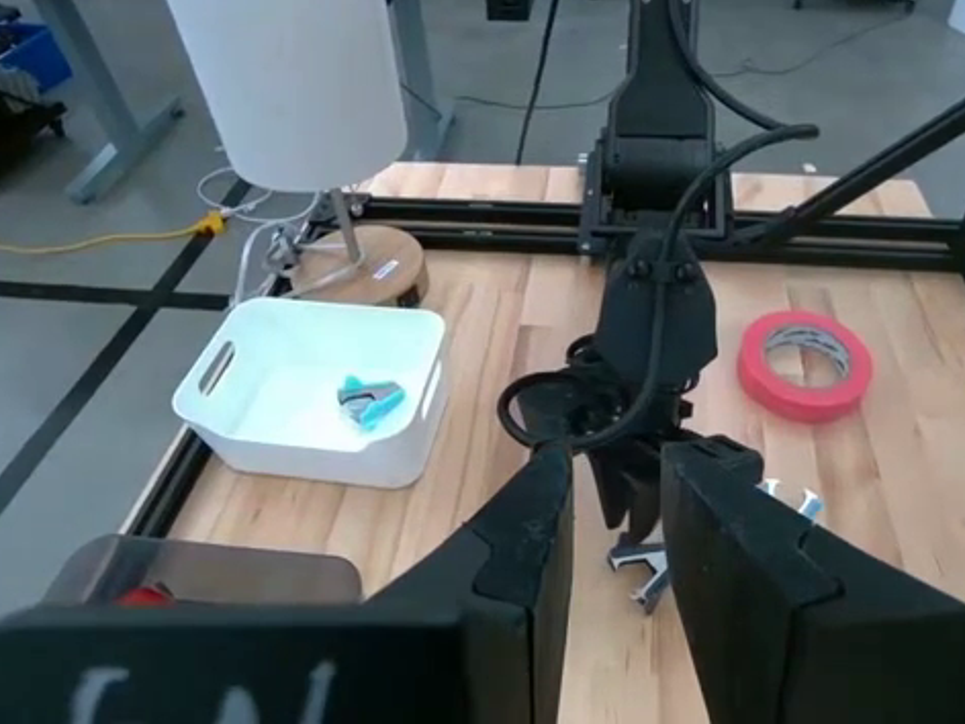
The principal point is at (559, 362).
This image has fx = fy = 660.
Compute the position of the red tape roll relative to the camera in cm. Axis convention: x right, y down, z forward. 23.6, -3.3, 64.1
